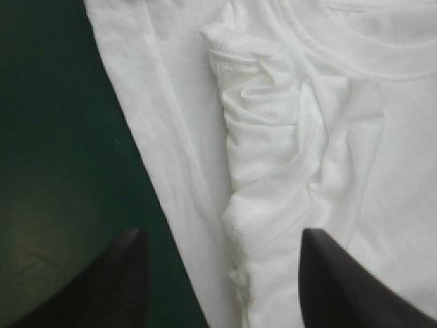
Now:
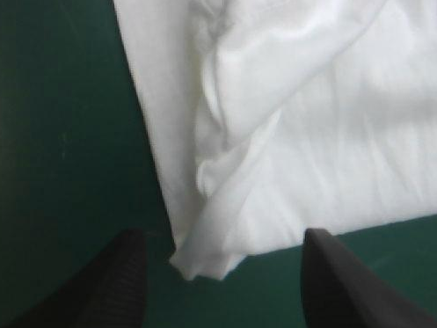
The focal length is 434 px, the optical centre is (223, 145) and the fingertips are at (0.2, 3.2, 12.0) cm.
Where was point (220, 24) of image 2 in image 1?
[247, 293]
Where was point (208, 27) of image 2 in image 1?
[241, 294]
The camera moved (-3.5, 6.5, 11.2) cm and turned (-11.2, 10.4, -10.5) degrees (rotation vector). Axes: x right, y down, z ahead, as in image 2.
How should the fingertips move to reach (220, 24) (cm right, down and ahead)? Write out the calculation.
In image 1: (247, 293)
Lens distortion: small
With the camera's turn undone = (247, 293) rotated by (11.2, -10.4, 10.5) degrees = (150, 199)
Shift in y = 199 - 24 = 175 px
Pixels from centre = 199 - 145 = 54 px
Depth = (focal length · move down - pixels from centre · move ahead) / shift = (434 · 6.5 - 54 · 11.2) / 175 = (2821 - 604.8) / 175 = 2216.2 / 175 = 12.7 cm
Right of the camera = (x - centre x) · depth / focal length = (220 - 223) · 12.7 / 434 = -0.1 cm
Down from the camera = (y - centre y) · depth / focal length = (24 - 145) · 12.7 / 434 = -3.5 cm
From the fingertips = (right, down, depth) - fingertips = (-0.1, -3.5, 12.7) - (0.2, 3.2, 12.0) = (-0.3, -6.7, 0.7) cm
Between the fingers? no
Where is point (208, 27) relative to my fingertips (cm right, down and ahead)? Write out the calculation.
In image 1: (241, 294)
Lens distortion: small
With the camera's turn undone = (241, 294) rotated by (11.2, -10.4, 10.5) degrees = (144, 199)
Shift in y = 199 - 27 = 172 px
Pixels from centre = 199 - 145 = 54 px
Depth = (focal length · move down - pixels from centre · move ahead) / shift = (434 · 6.5 - 54 · 11.2) / 172 = (2821 - 604.8) / 172 = 2216.2 / 172 = 12.9 cm
Right of the camera = (x - centre x) · depth / focal length = (208 - 223) · 12.9 / 434 = -0.4 cm
Down from the camera = (y - centre y) · depth / focal length = (27 - 145) · 12.9 / 434 = -3.5 cm
From the fingertips = (right, down, depth) - fingertips = (-0.4, -3.5, 12.9) - (0.2, 3.2, 12.0) = (-0.6, -6.7, 0.9) cm
Between the fingers? no
